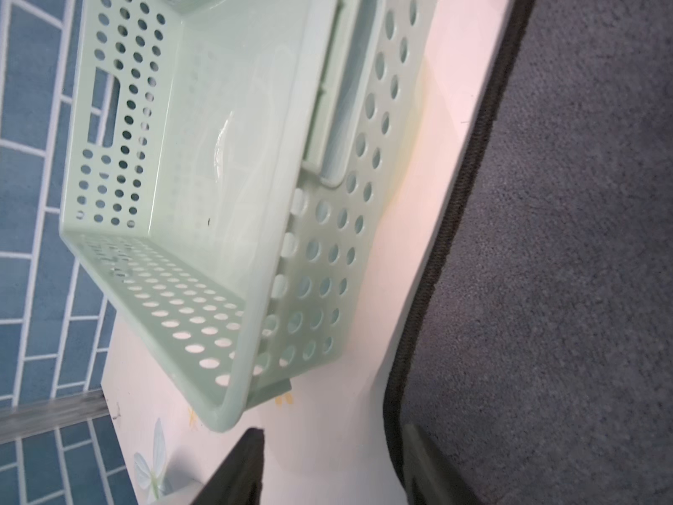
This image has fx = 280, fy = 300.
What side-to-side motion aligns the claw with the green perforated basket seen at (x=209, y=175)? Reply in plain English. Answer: The sideways correction needed to align the end effector with the green perforated basket seen at (x=209, y=175) is 11 cm to the left.
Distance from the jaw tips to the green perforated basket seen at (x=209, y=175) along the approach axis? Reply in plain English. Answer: Looking down the gripper's axis, the fingertips are behind the green perforated basket seen at (x=209, y=175) by 20 cm.
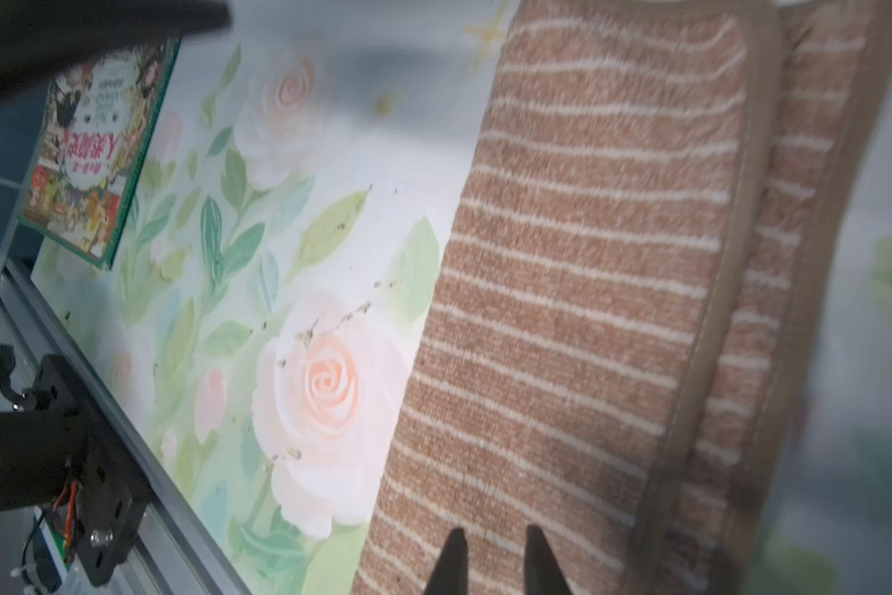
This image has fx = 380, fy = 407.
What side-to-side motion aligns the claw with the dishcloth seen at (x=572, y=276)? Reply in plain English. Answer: The sideways correction needed to align the end effector with the dishcloth seen at (x=572, y=276) is 3 cm to the right.
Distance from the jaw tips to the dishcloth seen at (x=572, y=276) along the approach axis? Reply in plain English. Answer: Looking down the gripper's axis, the fingertips are behind the dishcloth seen at (x=572, y=276) by 8 cm.
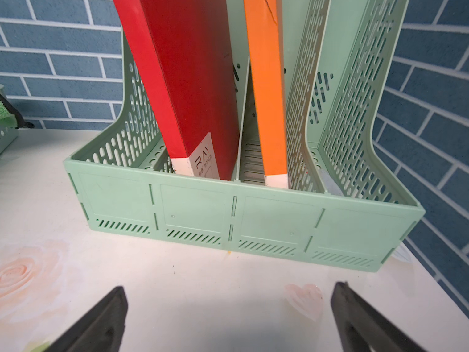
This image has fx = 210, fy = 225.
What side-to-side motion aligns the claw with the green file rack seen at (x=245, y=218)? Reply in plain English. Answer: The sideways correction needed to align the end effector with the green file rack seen at (x=245, y=218) is 2 cm to the right.
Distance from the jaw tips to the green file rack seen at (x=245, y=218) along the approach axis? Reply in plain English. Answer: Looking down the gripper's axis, the fingertips are behind the green file rack seen at (x=245, y=218) by 10 cm.
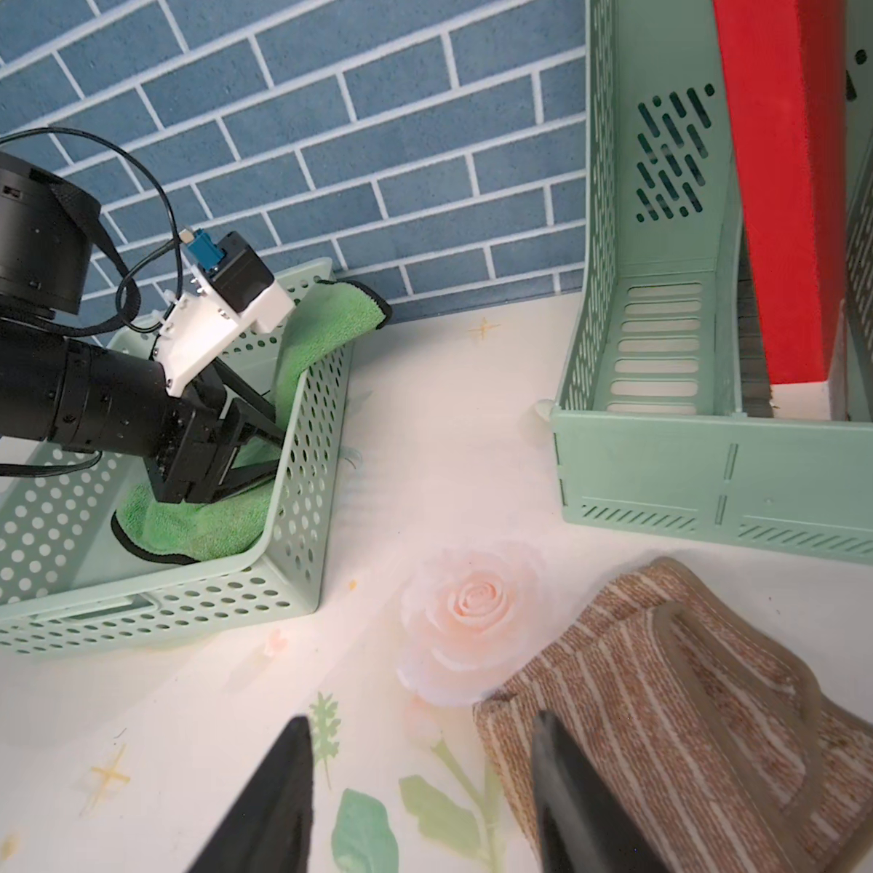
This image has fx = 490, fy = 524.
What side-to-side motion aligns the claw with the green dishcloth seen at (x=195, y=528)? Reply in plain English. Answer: The sideways correction needed to align the end effector with the green dishcloth seen at (x=195, y=528) is 17 cm to the left.
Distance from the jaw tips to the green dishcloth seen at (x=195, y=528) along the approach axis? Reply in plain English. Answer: Looking down the gripper's axis, the fingertips are behind the green dishcloth seen at (x=195, y=528) by 26 cm.
